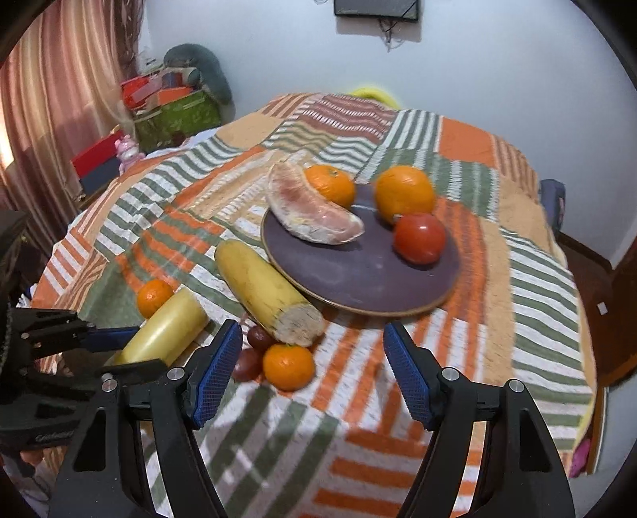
[request] need distance point (385, 434) to point (272, 73)
Give it in cm. Answer in JSON.
[reply] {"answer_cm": 155.8}
[request] need distance point (306, 280) to point (422, 121)
Give it in cm. Answer in JSON.
[reply] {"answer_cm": 47.1}
[request] need distance point (227, 251) to point (246, 263)
Give it in cm. Answer in JSON.
[reply] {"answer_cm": 2.9}
[request] How far back from the lens is point (246, 263) in cm? Answer in JSON.
[reply] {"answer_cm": 17.4}
[request] What's the camera depth reading for point (250, 202) in cm? Answer in JSON.
[reply] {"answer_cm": 27.2}
[request] Which of point (422, 121) and point (385, 434) is at the greater distance from the camera? Answer in JSON.
[reply] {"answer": "point (422, 121)"}
[request] Please determine whether point (227, 251) is closer to the camera than point (272, 73). Answer in JSON.
[reply] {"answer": true}
[request] What's the camera depth reading for point (306, 280) in cm? Answer in JSON.
[reply] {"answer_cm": 18.4}
